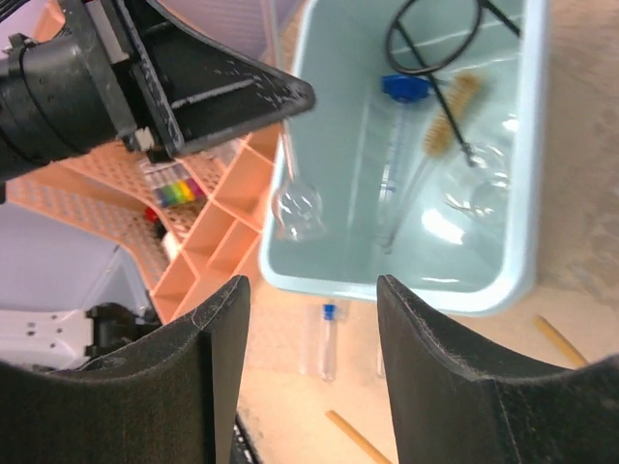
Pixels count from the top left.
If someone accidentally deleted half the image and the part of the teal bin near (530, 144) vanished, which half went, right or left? right
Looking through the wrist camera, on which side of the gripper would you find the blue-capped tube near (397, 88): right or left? right
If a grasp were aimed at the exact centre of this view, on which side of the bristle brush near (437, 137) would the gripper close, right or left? left
